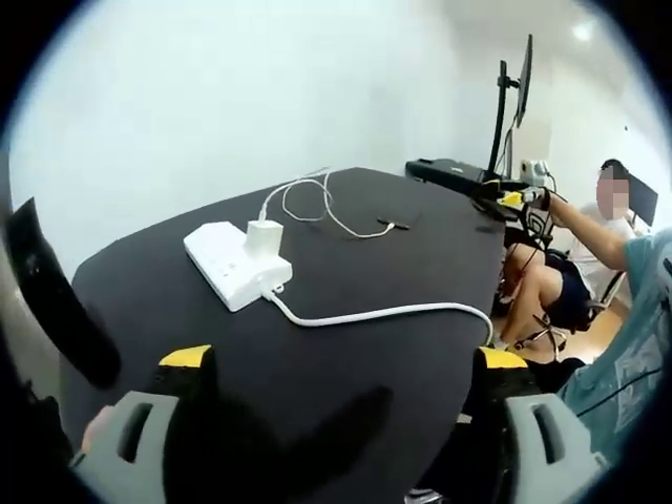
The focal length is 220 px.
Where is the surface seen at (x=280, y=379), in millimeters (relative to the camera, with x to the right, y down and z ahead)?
(-56, 118, 179)

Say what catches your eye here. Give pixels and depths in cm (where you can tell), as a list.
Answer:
- white charger [264, 237]: 27.6 cm
- monitor stand [499, 113]: 70.0 cm
- black table [347, 357]: 20.7 cm
- white power strip [236, 264]: 27.1 cm
- dark phone [396, 223]: 47.8 cm
- person [604, 247]

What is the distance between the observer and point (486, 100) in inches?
61.53

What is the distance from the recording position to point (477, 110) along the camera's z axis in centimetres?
169.8

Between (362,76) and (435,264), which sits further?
(362,76)

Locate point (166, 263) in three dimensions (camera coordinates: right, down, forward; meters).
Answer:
(-0.313, 0.017, 0.309)

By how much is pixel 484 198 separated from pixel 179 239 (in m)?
0.93

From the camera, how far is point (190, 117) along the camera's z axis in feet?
1.28

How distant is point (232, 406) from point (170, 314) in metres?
0.16

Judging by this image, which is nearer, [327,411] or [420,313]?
[327,411]

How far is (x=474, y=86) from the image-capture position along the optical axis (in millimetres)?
1557

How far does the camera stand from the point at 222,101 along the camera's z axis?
1.419ft

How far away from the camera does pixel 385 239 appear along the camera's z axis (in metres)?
0.42

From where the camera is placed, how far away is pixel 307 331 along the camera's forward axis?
233 millimetres

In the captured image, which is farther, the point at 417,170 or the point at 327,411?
the point at 417,170

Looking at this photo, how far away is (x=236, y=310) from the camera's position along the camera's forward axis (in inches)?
9.64

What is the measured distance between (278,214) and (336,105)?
0.57m

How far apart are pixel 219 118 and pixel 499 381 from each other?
69.9 cm
